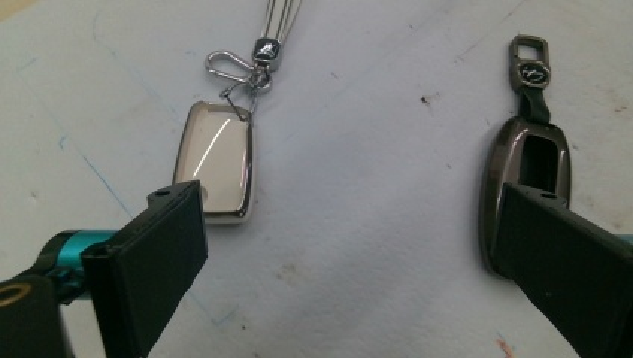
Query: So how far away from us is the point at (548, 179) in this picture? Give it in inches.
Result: Approx. 6.4 inches
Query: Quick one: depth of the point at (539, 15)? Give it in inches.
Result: Approx. 8.6 inches
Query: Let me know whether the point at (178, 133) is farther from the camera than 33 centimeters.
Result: No
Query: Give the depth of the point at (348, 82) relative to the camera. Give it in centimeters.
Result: Approx. 20.2 centimeters
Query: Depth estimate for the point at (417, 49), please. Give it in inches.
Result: Approx. 8.2 inches
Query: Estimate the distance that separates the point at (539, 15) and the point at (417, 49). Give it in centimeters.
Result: Approx. 9.0 centimeters
